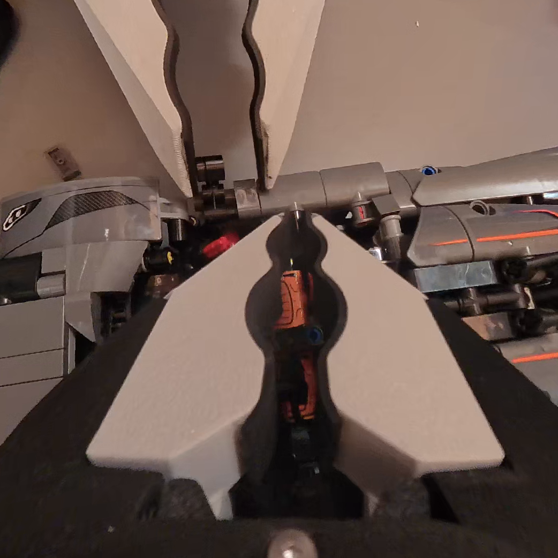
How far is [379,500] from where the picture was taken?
0.234 feet

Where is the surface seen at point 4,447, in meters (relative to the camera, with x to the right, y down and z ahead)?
(-0.041, 0.025, 0.068)

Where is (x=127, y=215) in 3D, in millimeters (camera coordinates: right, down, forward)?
(-49, -22, 145)

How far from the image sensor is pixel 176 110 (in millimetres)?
129

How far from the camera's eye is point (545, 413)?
7.0cm

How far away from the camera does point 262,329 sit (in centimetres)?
10.2

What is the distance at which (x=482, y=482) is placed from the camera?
61 millimetres

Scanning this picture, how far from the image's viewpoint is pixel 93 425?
0.071 meters

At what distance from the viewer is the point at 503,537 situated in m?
0.055

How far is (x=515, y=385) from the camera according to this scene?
0.244 feet

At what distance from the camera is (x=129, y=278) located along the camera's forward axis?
0.460ft

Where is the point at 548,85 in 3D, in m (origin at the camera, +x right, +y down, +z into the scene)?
(0.158, -0.114, 0.240)
